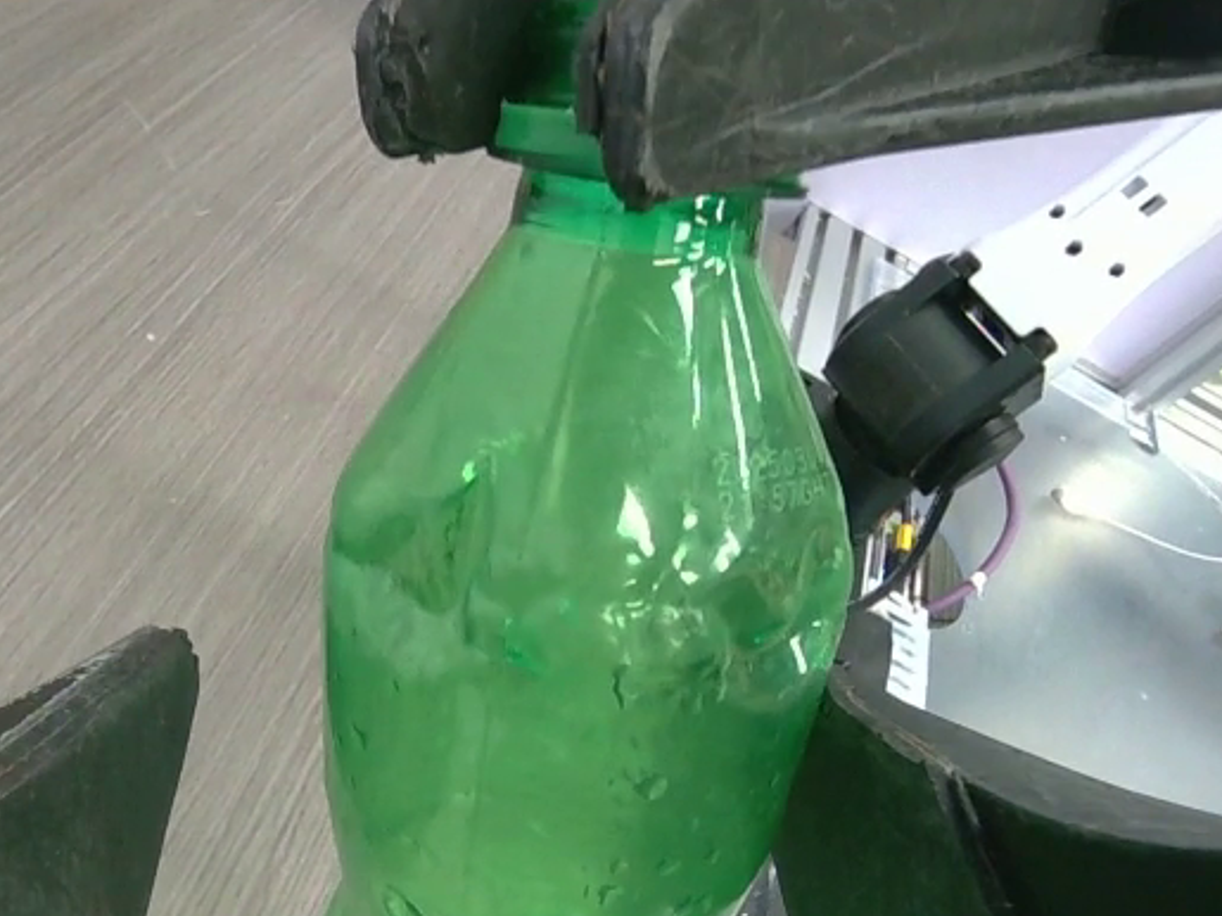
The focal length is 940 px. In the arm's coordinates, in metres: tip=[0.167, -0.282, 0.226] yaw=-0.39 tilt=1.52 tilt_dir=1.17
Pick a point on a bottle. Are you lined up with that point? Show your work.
Bottle: pixel (592, 563)
Going straight down, the gripper lands at: (465, 652)
Gap right in the image ~ -0.007 m (measured parallel to the ground, though from here the point appears right of the landing spot)
Gap up in the image ~ -0.026 m (measured parallel to the ground, though from here the point appears above the landing spot)
Image right, in the arm's axes = (cos(yaw), sin(yaw)) = (cos(-0.39), sin(-0.39)) = (0.925, -0.380)
Image up, in the arm's axes = (-sin(yaw), cos(yaw)) = (0.380, 0.925)
Move = gap right * image right + gap up * image up = -0.007 * (0.925, -0.380) + (-0.026) * (0.380, 0.925) = (-0.016, -0.021) m
Target = tip + move = (0.167, -0.282) + (-0.016, -0.021) = (0.151, -0.303) m
Length of the move = sqrt((-0.016)**2 + (-0.021)**2) = 0.026 m
Lined up (within 0.02 m)? 0.026 >= 0.02, so no
